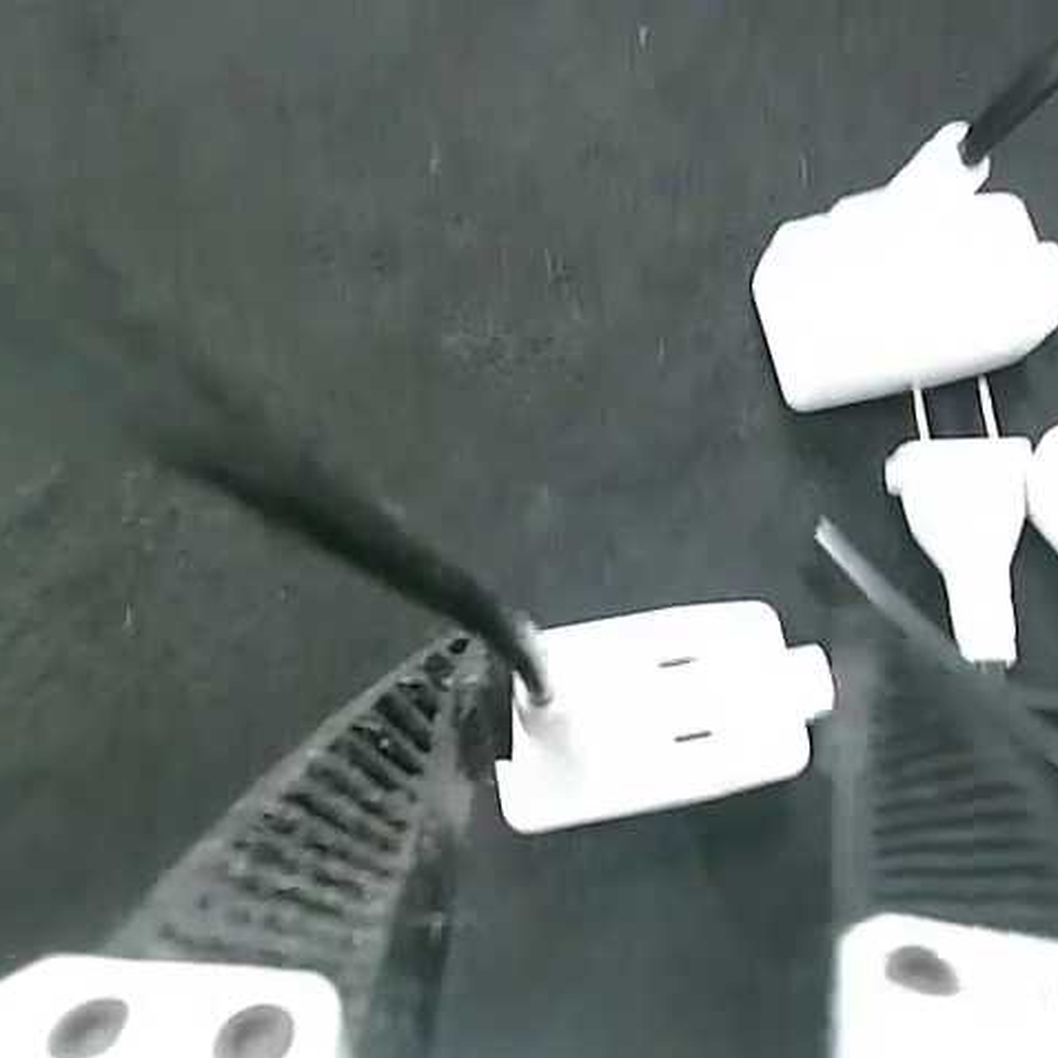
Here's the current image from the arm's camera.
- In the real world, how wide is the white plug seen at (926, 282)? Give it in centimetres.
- 3.7 cm
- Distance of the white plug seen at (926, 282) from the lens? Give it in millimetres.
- 176 mm
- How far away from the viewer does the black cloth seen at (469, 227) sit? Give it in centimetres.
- 19.9 cm
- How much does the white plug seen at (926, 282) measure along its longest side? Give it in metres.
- 0.052 m
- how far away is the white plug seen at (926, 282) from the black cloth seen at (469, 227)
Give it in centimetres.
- 8.8 cm
